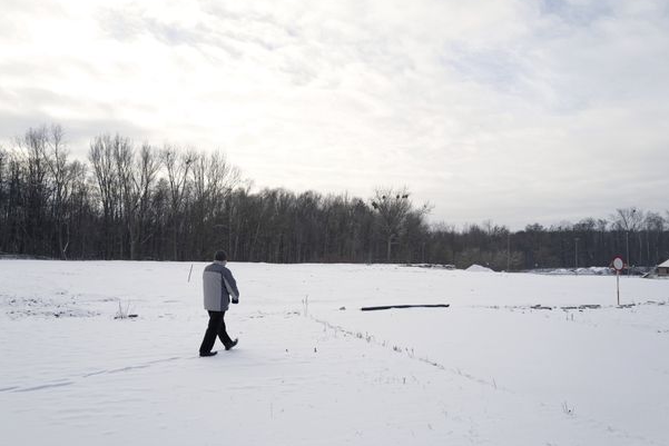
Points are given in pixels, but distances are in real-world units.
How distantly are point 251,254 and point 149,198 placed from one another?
1638cm

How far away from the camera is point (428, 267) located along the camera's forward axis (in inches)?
2073

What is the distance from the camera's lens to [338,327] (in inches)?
592

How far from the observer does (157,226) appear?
61153 mm

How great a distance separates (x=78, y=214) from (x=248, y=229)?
871 inches

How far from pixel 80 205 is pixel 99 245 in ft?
17.8

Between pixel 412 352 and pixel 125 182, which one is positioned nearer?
pixel 412 352

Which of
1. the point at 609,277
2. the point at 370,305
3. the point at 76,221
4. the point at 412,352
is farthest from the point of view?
the point at 76,221

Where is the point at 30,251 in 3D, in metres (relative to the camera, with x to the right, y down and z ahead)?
(-34.53, 3.29, 54.34)

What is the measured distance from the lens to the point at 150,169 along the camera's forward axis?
2392 inches

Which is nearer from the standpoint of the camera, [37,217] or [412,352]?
[412,352]

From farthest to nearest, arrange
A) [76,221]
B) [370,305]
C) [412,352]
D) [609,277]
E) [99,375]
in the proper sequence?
1. [76,221]
2. [609,277]
3. [370,305]
4. [412,352]
5. [99,375]

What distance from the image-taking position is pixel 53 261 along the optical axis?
1350 inches

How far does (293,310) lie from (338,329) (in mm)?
6460

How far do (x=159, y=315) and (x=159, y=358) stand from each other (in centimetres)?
871

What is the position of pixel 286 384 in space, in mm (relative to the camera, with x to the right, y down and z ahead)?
(-779, 2633, 7752)

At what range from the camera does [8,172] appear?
5598 cm

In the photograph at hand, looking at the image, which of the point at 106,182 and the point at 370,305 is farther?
the point at 106,182

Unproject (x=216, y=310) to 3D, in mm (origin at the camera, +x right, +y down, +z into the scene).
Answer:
(-2454, 1831, 9908)

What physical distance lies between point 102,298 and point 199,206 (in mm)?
39732

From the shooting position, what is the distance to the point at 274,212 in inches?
3006

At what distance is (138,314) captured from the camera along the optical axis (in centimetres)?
1803

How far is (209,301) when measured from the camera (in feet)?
32.5
